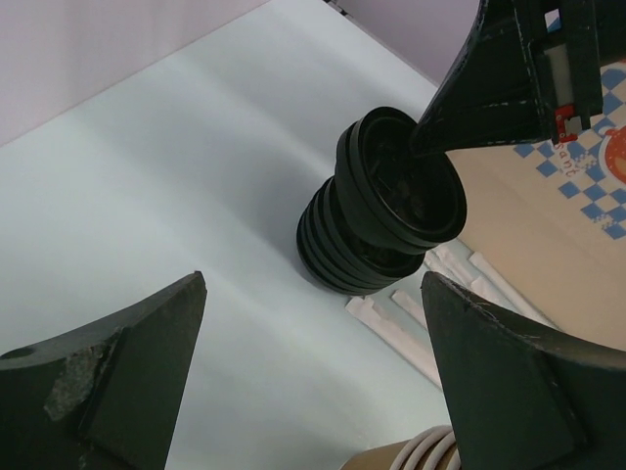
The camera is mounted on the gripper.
> please estimate depth for pixel (42, 202)
A. 249 millimeters
B. 524 millimeters
A.
> Pixel (610, 253) — depth?
A. 140 millimeters
B. 303 millimeters
B.
> Where along the depth axis is pixel (467, 286), counting from the camera?
A. 203 millimeters
B. 352 millimeters
B.
